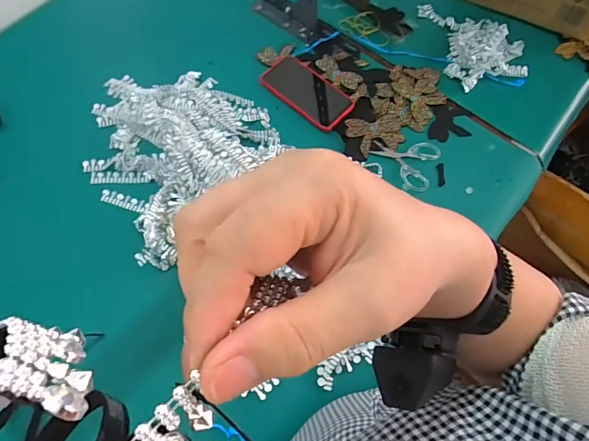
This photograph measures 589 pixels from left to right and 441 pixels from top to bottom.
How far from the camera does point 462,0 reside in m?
0.808

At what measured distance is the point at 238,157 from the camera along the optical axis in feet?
2.083

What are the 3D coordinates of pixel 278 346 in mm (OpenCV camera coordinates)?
(-4, 36, 117)

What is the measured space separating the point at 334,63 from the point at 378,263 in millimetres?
683

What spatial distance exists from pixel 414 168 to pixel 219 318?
0.584 m

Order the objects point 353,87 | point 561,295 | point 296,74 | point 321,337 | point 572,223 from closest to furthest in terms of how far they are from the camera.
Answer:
point 321,337 → point 561,295 → point 353,87 → point 296,74 → point 572,223

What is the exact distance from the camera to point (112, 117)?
0.705m

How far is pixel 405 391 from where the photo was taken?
205 millimetres

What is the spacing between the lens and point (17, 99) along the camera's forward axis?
29.45 inches

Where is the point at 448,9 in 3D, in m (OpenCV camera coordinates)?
(0.309, -0.424, 0.786)

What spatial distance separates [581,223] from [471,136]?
543 mm

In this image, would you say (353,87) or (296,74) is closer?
(353,87)

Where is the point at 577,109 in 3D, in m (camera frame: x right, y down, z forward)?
(0.527, -0.207, 0.705)

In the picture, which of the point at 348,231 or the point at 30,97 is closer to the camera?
the point at 348,231

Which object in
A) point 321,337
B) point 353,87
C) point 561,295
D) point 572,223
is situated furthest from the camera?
point 572,223

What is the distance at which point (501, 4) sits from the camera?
77.5 cm

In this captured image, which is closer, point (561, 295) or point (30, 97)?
point (561, 295)

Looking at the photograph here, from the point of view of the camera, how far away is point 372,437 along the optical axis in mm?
243

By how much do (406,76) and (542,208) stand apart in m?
0.605

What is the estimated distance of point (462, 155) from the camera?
2.110 ft

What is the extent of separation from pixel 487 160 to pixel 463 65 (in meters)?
0.208

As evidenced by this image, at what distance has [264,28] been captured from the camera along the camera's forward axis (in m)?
0.811

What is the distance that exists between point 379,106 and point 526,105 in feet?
0.865
